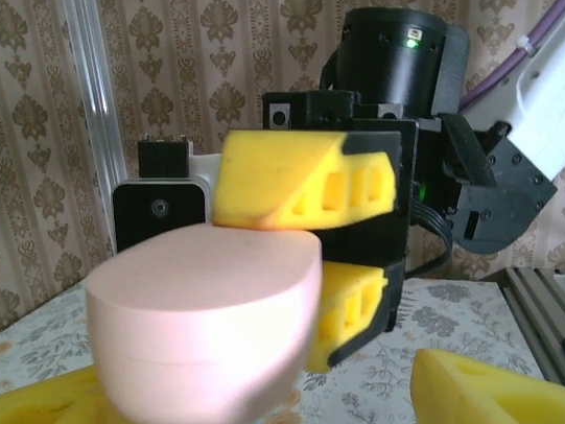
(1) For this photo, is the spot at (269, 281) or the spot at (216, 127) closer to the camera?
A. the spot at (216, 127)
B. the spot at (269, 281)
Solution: B
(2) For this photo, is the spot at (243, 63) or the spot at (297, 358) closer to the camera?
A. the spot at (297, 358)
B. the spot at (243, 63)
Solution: A
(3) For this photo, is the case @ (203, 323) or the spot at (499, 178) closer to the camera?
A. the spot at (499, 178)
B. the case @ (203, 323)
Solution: B
